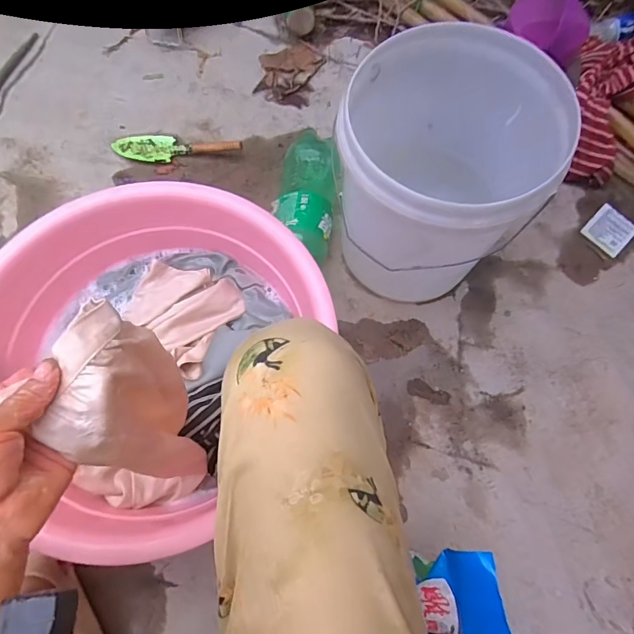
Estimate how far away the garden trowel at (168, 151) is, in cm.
88.0
